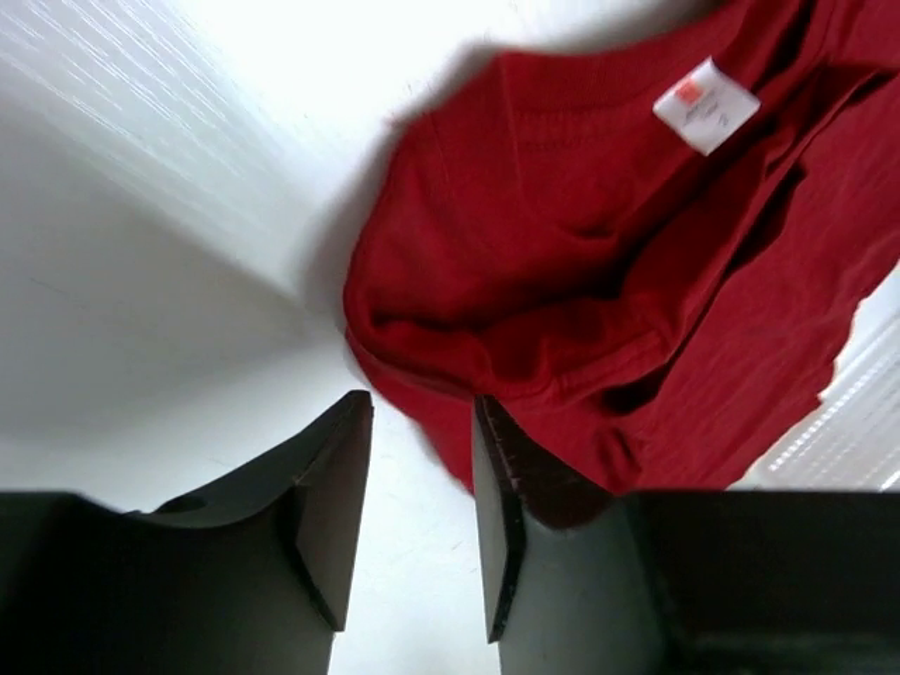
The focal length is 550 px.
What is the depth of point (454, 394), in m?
0.18
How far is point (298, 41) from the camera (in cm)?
11.2
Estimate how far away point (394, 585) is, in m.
0.30
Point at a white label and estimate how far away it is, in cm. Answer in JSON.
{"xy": [708, 104], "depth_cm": 17.3}
